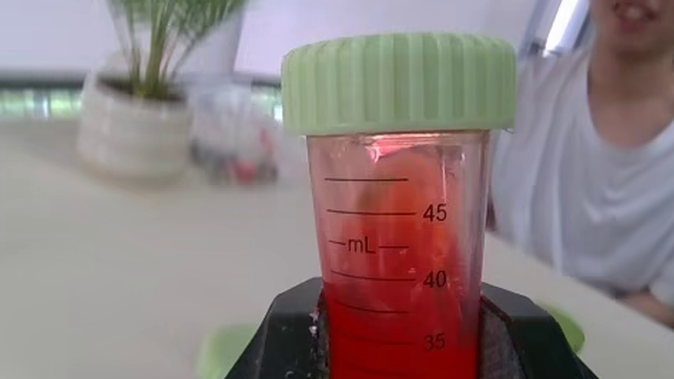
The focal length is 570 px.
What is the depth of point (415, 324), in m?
0.082
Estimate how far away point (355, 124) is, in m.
0.074
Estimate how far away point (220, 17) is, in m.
0.500
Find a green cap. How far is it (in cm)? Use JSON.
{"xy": [406, 81], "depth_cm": 7.1}
